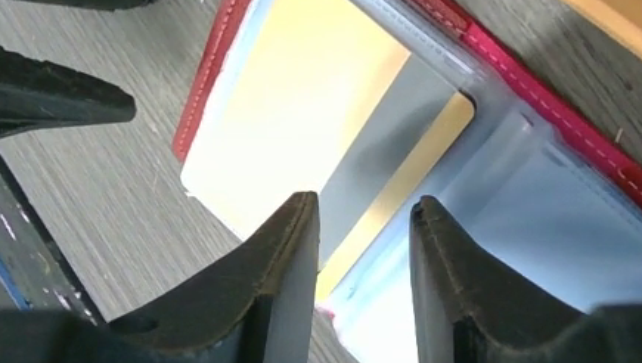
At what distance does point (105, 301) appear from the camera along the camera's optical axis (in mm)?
303

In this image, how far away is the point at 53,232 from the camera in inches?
12.15

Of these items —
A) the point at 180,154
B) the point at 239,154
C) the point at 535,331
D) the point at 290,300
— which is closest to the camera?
the point at 535,331

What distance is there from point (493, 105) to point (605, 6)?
5.8 cm

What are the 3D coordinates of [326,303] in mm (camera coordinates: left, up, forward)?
(-2, -35, 188)

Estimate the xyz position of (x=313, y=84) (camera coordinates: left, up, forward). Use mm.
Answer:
(1, 24, 157)

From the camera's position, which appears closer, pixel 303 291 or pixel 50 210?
pixel 303 291

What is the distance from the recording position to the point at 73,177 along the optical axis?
0.909 ft

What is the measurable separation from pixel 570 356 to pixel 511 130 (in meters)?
0.10

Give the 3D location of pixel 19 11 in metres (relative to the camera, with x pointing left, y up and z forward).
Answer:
(0.116, 0.066, 0.252)

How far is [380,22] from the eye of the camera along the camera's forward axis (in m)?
0.14

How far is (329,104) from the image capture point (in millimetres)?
156

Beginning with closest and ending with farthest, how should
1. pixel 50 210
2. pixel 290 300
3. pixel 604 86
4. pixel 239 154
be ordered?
pixel 290 300, pixel 604 86, pixel 239 154, pixel 50 210

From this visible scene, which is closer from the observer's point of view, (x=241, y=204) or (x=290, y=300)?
(x=290, y=300)

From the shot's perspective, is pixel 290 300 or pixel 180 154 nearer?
pixel 290 300

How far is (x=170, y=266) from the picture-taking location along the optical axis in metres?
0.25

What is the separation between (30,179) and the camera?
0.30m

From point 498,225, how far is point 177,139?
118mm

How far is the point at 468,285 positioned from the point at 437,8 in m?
0.07

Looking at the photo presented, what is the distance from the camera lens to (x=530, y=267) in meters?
0.14

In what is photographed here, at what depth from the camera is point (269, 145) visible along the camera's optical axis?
0.17 meters

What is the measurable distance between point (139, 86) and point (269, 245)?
131mm

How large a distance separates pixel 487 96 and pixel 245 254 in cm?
6.3
